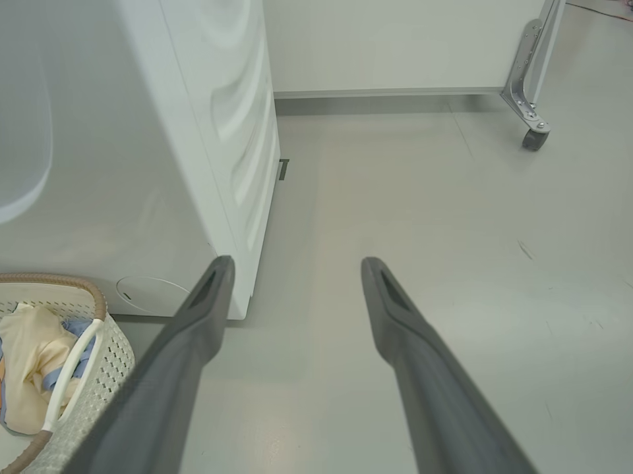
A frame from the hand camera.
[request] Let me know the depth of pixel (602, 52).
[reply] 1188 millimetres.
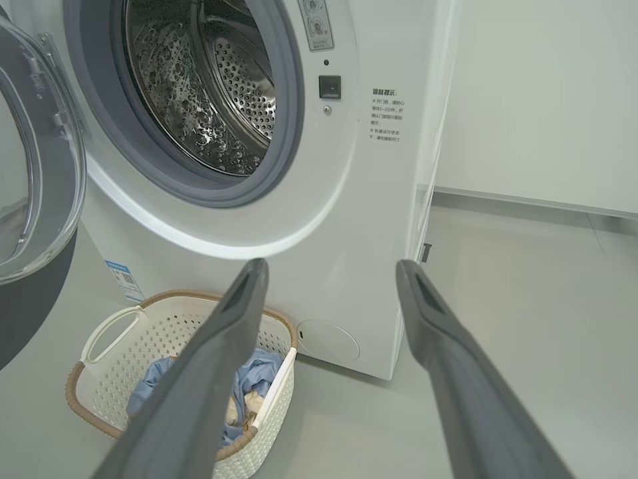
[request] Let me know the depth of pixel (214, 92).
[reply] 687 millimetres.
